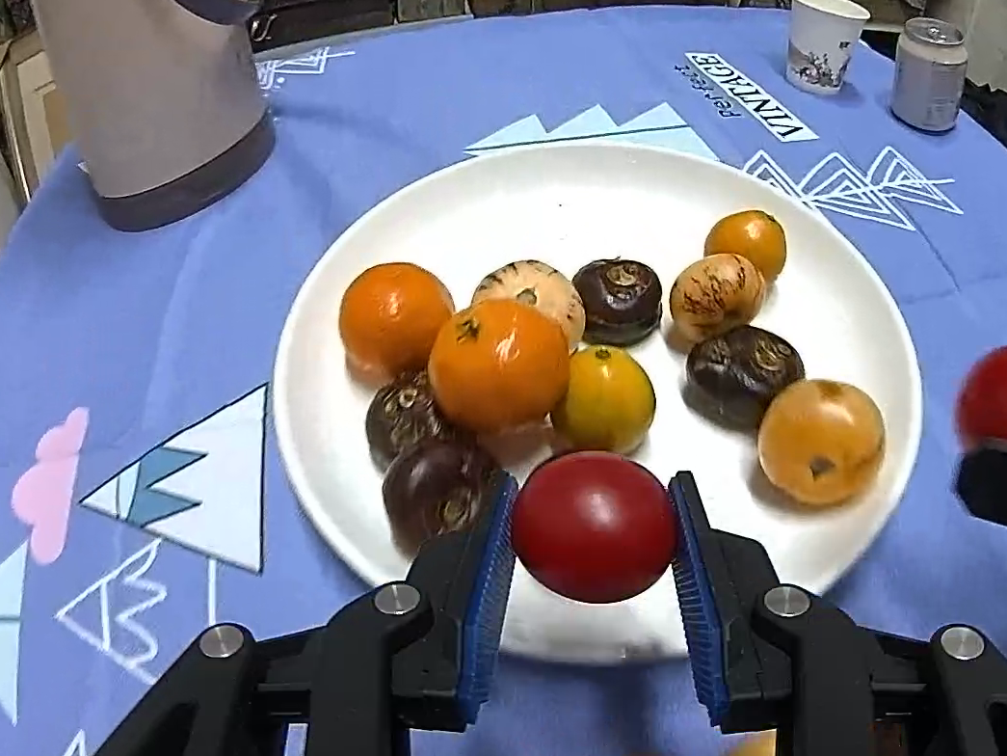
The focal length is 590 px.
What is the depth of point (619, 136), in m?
0.398
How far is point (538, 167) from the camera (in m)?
0.312
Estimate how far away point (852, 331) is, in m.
0.249
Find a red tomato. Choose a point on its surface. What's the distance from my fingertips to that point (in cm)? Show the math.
Where the fingertips would meet: pixel (592, 493), depth ≈ 13.1 cm
Red tomato: pixel (593, 528), depth ≈ 10.1 cm
Forward = object depth - fingertip depth = 10.1 - 13.1 = -3.0 cm
Right of the fingertips ≈ 0.0 cm
Down from the fingertips ≈ -0.1 cm
Distance = sqrt(forward^2 + right^2 + down^2) = sqrt((-3.0)^2 + 0.0^2 + (-0.1)^2) = 3.0 cm
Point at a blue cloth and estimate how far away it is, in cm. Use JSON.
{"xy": [110, 357], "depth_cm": 24.8}
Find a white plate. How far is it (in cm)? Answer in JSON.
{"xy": [860, 299], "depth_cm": 25.2}
